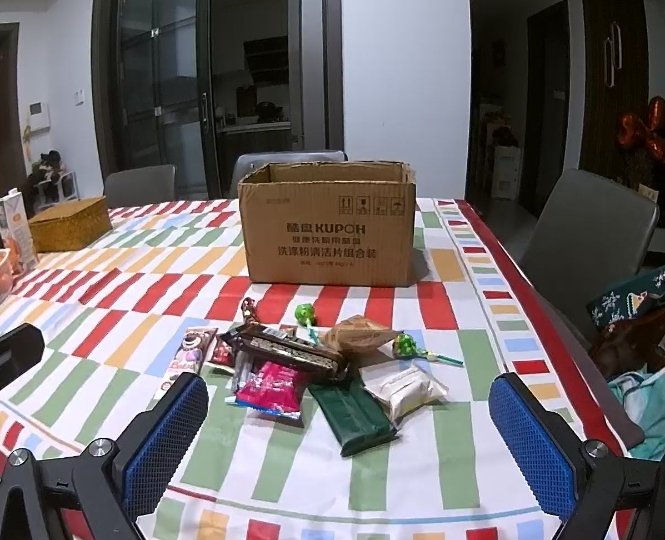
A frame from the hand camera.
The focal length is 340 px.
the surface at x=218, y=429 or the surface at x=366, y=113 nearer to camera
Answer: the surface at x=218, y=429
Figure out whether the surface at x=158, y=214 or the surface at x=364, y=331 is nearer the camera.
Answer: the surface at x=364, y=331
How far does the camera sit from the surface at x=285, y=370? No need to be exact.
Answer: 302 mm
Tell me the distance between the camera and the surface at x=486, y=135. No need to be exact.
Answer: 3395 mm
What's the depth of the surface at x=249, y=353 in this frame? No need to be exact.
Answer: 316 mm
